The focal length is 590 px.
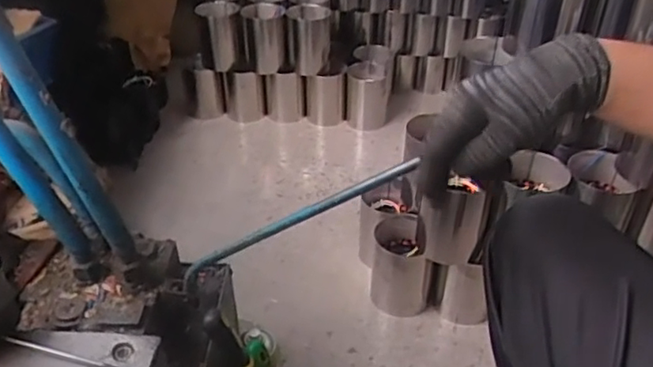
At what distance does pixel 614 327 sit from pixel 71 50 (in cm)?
132.5

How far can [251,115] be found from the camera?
5.856 feet

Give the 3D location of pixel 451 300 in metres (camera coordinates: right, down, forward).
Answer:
(0.240, 0.225, 1.129)

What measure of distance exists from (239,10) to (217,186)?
1.673 feet

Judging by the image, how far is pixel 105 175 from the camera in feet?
4.80

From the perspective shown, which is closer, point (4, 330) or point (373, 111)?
point (4, 330)

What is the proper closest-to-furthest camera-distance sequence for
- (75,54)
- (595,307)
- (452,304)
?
(595,307)
(452,304)
(75,54)

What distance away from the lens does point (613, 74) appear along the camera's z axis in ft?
1.52

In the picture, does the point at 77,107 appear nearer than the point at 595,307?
No

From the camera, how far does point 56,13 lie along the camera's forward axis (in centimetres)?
144.2

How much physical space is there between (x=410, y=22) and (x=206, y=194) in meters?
0.80

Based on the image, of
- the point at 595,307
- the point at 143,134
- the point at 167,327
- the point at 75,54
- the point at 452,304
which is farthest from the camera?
the point at 143,134

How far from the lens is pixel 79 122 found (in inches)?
57.52

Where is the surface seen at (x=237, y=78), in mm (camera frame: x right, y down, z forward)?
(-254, -299, 1682)

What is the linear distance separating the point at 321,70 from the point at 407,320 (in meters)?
0.84

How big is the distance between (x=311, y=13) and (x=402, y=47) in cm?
32.9

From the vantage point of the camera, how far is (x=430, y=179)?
1.644 feet

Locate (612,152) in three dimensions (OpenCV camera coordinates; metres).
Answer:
(0.492, -0.054, 1.014)

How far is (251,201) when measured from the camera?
4.678ft

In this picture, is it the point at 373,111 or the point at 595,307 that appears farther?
the point at 373,111

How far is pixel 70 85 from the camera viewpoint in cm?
143.4

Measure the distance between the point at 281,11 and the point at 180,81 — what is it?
34.9 centimetres

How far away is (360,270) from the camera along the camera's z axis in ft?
4.01
